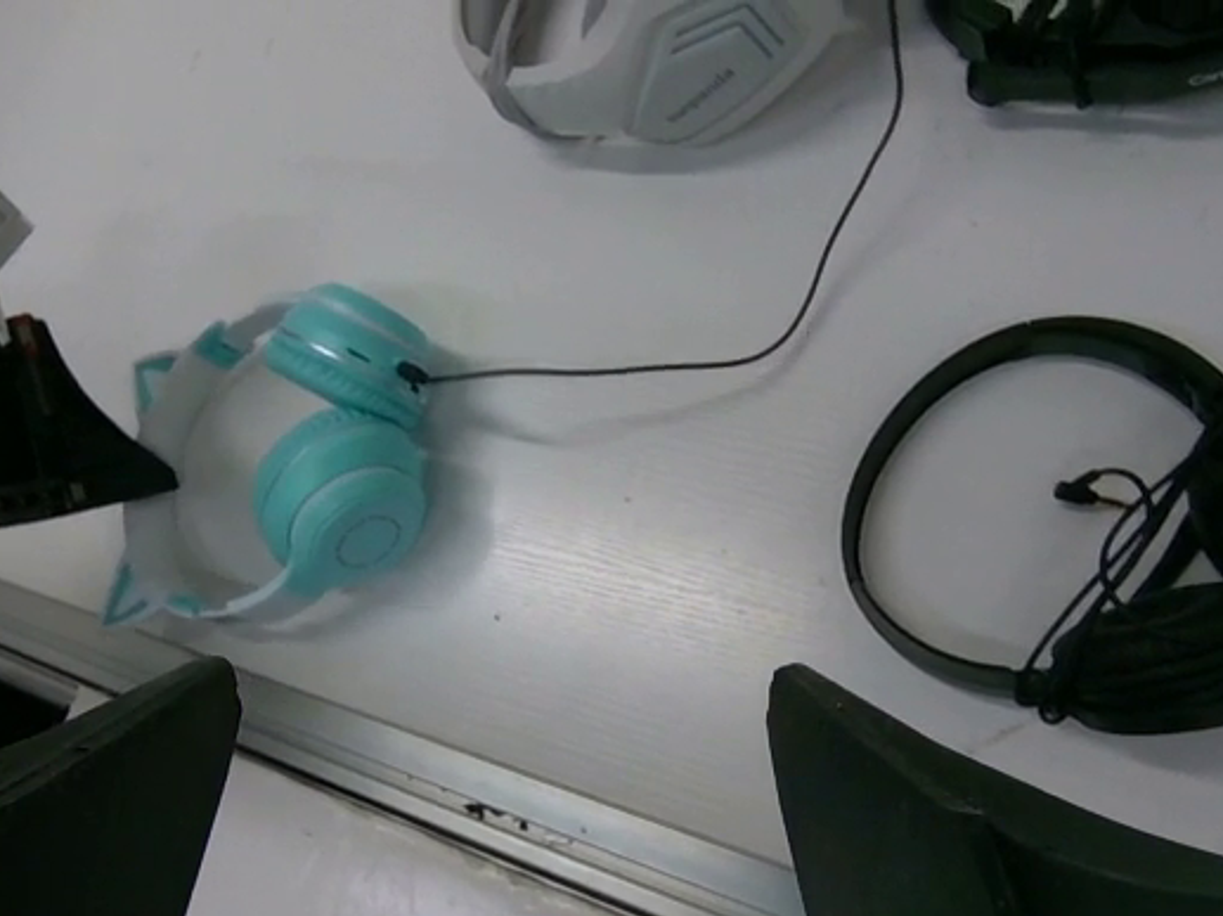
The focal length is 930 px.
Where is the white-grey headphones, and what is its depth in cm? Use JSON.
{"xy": [673, 72], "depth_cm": 39.9}
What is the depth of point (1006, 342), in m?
0.37
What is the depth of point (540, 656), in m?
0.44
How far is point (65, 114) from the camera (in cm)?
67.0
